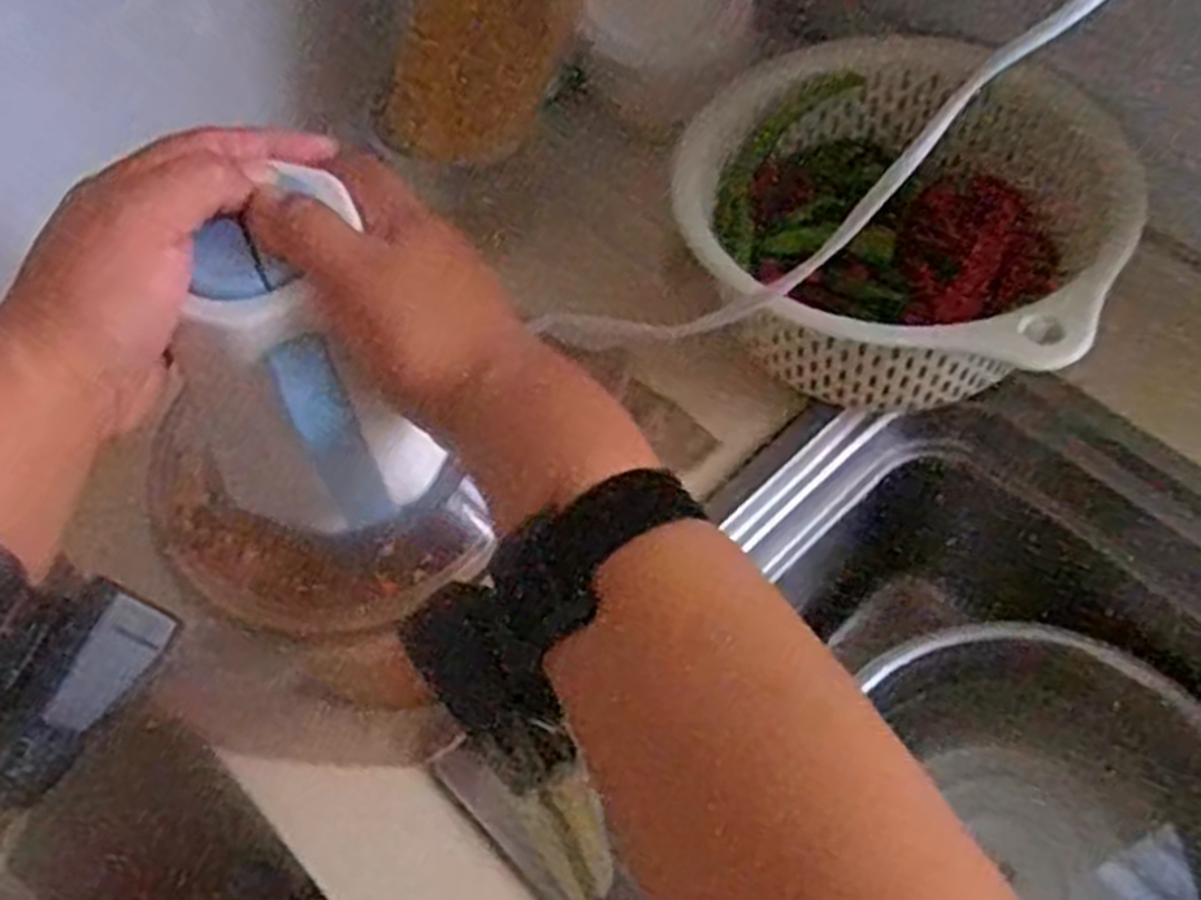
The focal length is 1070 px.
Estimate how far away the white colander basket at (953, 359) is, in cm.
62.2
